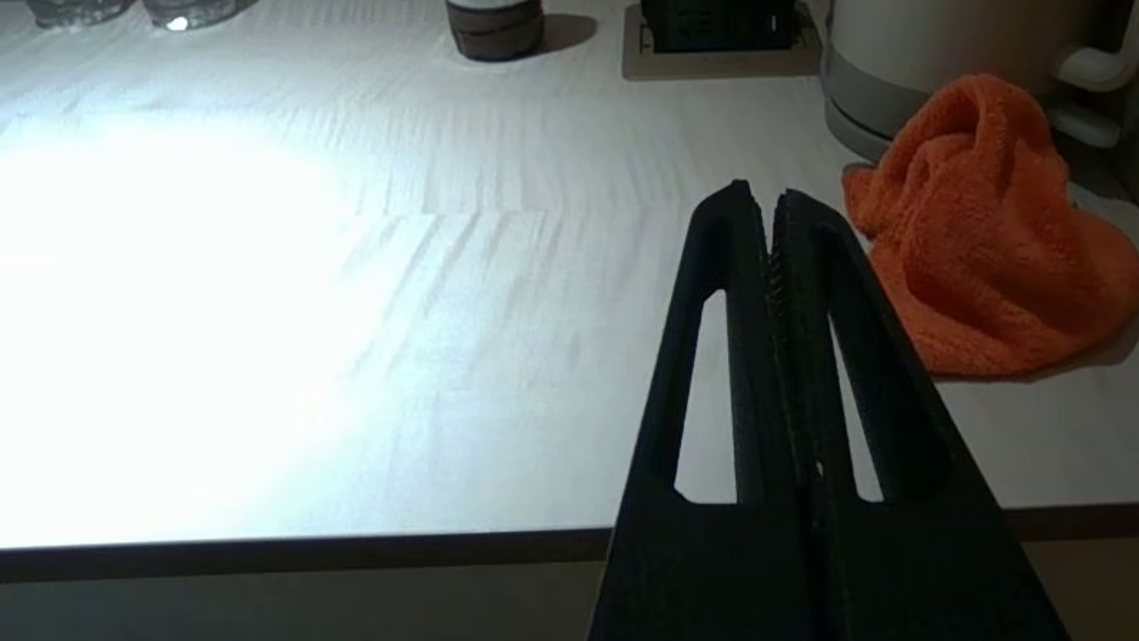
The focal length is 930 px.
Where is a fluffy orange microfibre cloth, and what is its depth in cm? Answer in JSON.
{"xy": [1006, 268], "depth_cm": 36.9}
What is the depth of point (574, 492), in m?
0.341
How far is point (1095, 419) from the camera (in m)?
0.366
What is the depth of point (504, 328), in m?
0.411
